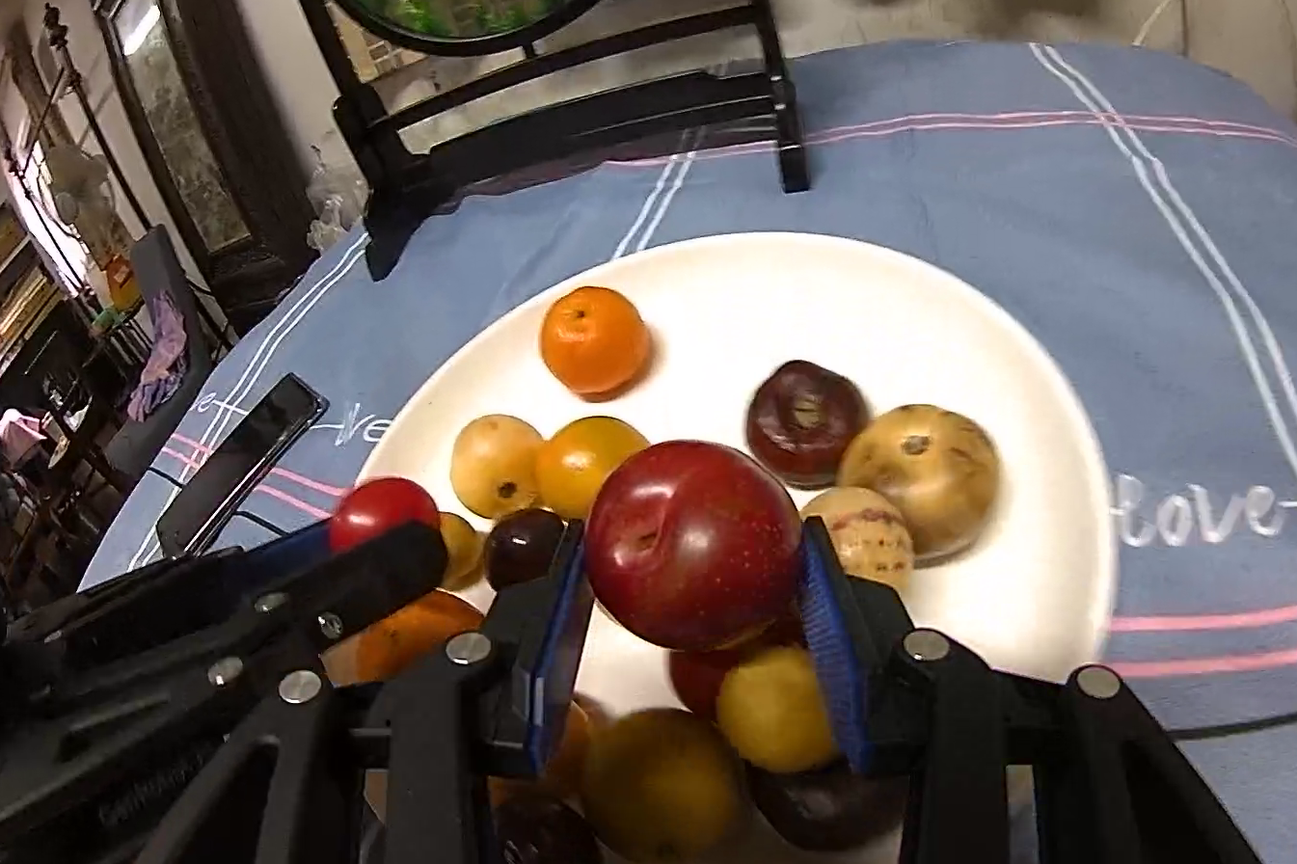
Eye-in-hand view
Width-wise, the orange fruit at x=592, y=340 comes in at 4.1 cm.
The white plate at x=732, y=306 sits 24.5 cm from the camera.
